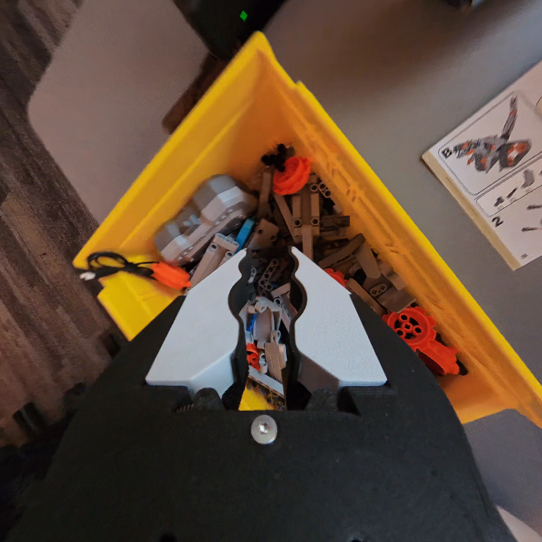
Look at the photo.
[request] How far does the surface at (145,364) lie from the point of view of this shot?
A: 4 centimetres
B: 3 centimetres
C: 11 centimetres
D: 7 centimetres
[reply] D
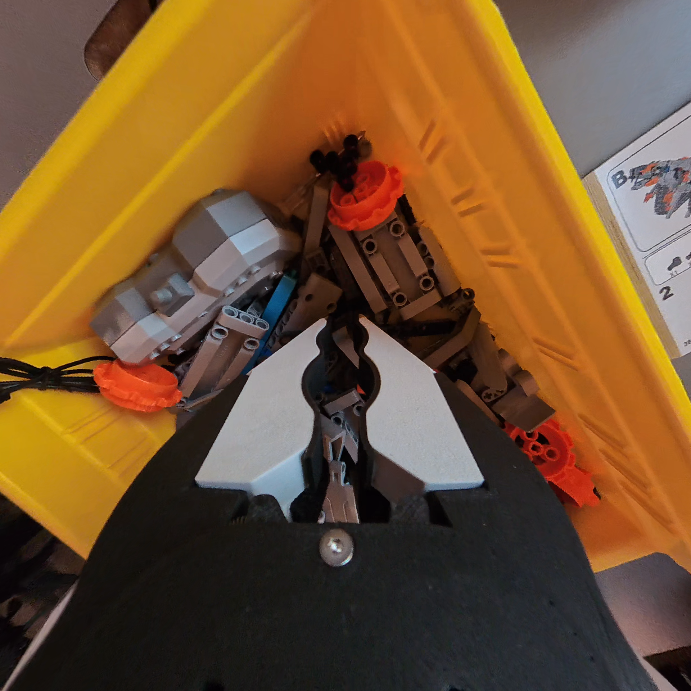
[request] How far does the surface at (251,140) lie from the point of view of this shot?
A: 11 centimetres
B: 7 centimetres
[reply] A
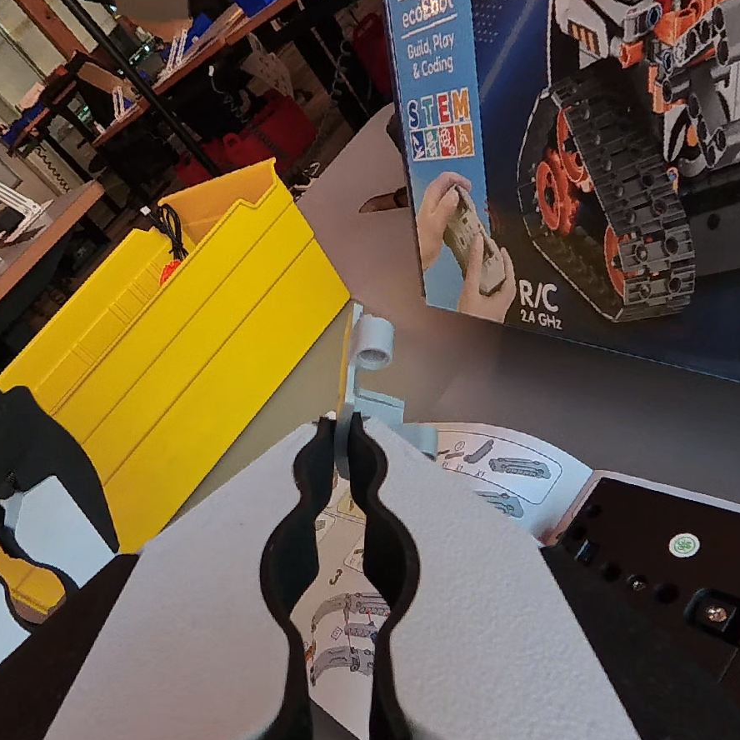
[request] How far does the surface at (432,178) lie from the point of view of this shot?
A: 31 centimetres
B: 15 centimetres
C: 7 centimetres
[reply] A
